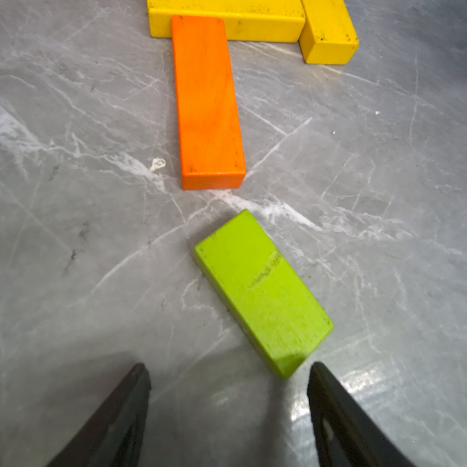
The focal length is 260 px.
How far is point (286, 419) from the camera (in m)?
0.10
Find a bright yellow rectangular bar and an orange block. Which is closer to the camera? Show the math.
Bright yellow rectangular bar: at (328, 39), depth ≈ 15.2 cm
Orange block: at (213, 164), depth ≈ 11.5 cm
Compare the depths: 11.5 < 15.2
Answer: orange block
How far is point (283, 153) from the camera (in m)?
0.14
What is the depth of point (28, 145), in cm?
11.8
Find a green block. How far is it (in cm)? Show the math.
Position in the image: (281, 316)
Endpoints: (234, 317), (295, 272)
Size in the image = √((295 − 234)² + (317 − 272)²) = 76 px
True size ≈ 3.0 cm
Distance from the camera = focal length × true size ÷ size in the image = 260 × 3.0 ÷ 76 = 10.3 cm
